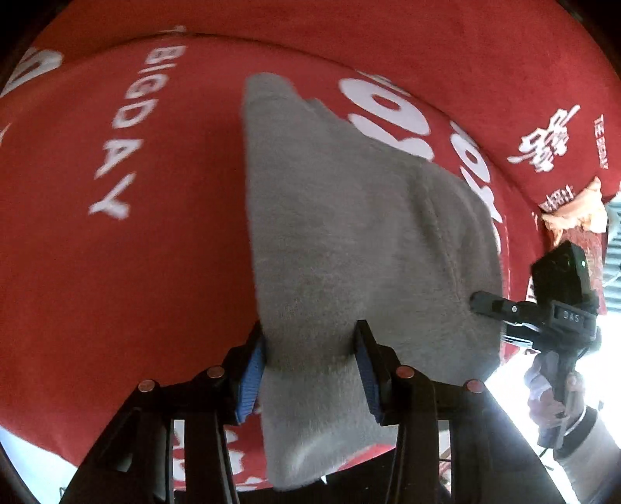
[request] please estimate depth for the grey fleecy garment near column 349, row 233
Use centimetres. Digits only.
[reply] 14.3
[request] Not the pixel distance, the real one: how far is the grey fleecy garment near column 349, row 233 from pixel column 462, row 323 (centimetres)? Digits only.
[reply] 13.3
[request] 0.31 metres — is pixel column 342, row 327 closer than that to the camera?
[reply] yes
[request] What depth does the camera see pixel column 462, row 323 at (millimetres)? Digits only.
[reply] 172
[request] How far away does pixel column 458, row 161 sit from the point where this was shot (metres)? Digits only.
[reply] 0.306
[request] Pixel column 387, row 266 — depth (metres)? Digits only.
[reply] 0.155
